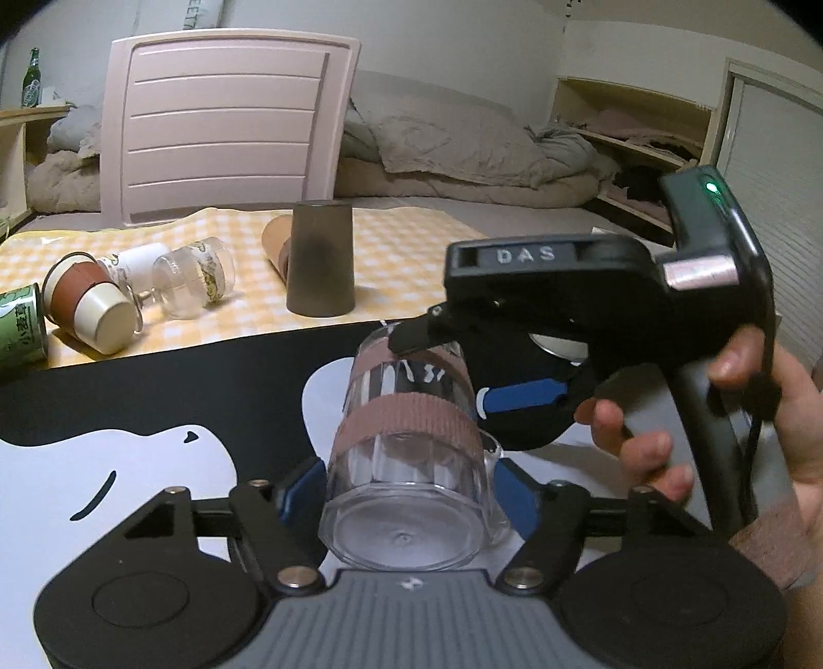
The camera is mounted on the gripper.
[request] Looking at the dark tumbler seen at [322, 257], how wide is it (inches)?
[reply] The dark tumbler seen at [322, 257] is approximately 2.6 in in width.
